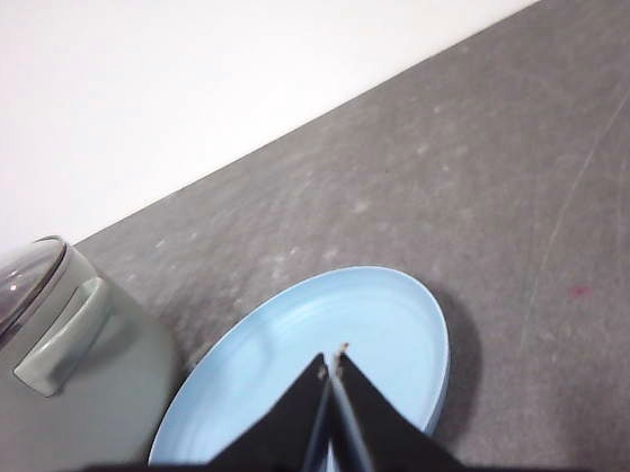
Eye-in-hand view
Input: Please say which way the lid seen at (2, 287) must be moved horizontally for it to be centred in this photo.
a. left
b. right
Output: b.
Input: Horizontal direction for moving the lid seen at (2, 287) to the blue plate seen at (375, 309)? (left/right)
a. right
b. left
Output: a.
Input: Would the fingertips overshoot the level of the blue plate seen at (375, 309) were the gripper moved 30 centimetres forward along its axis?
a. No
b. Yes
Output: b.
